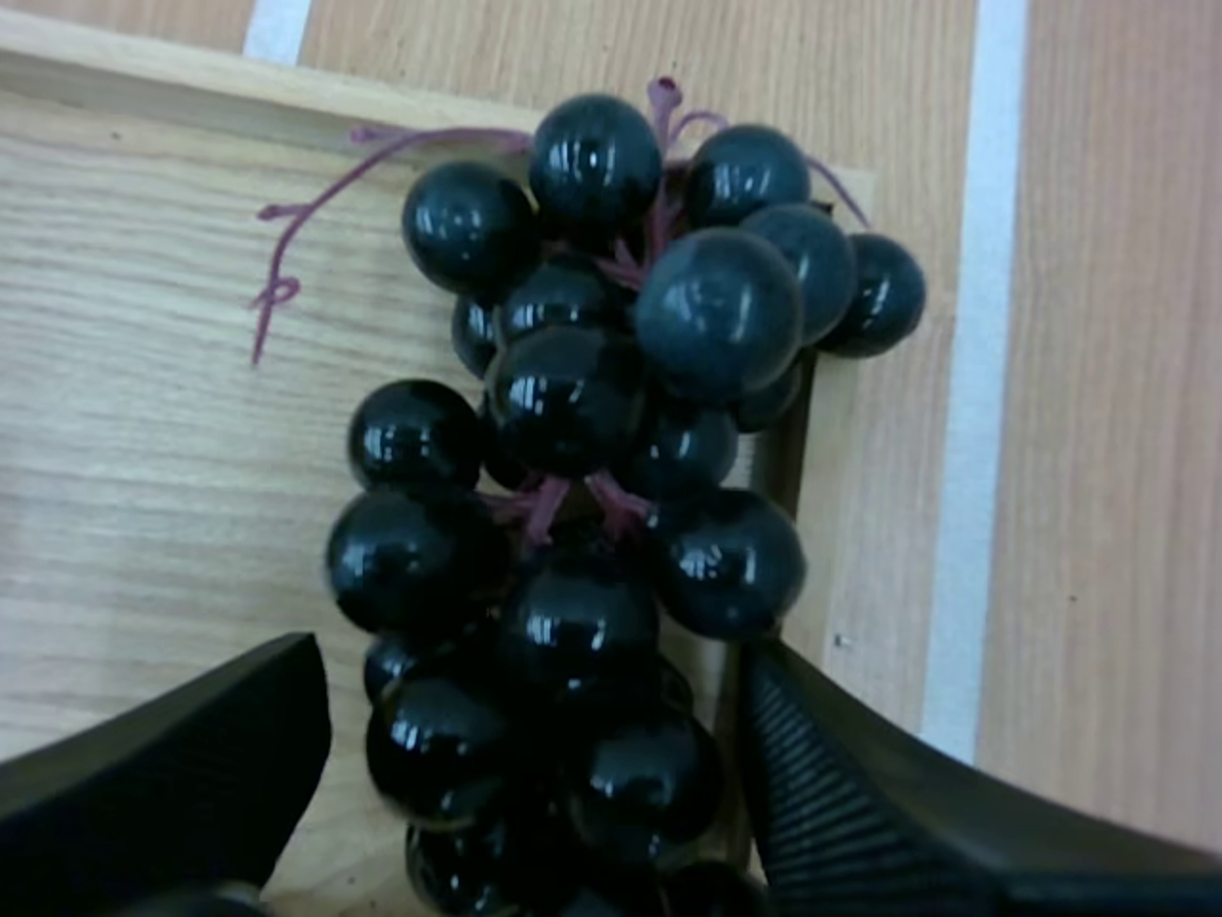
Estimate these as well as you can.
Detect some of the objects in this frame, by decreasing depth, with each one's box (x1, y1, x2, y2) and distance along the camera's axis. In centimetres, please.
- wooden tray: [0, 11, 537, 917], 14.0 cm
- black grape bunch: [254, 78, 926, 917], 12.0 cm

